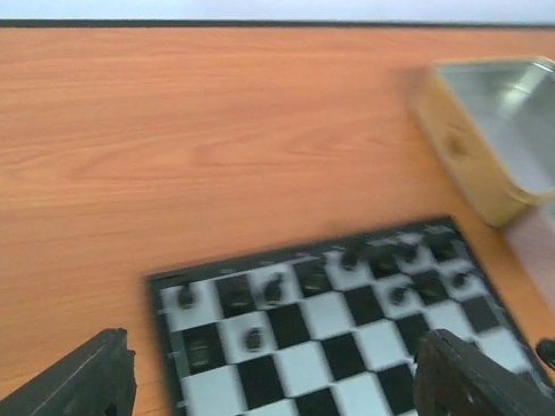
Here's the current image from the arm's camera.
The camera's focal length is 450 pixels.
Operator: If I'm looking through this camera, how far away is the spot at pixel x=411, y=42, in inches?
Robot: The depth is 23.6 inches.
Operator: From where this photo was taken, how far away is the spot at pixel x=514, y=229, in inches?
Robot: Somewhere near 17.0 inches.
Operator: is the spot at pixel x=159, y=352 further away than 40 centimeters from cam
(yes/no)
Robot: no
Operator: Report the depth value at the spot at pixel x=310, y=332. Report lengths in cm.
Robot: I'd say 32.9 centimeters.
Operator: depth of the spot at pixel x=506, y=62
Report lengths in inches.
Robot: Approximately 20.4 inches.
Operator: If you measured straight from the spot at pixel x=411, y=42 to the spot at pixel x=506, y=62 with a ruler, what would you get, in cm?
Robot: Estimated: 12.9 centimeters.
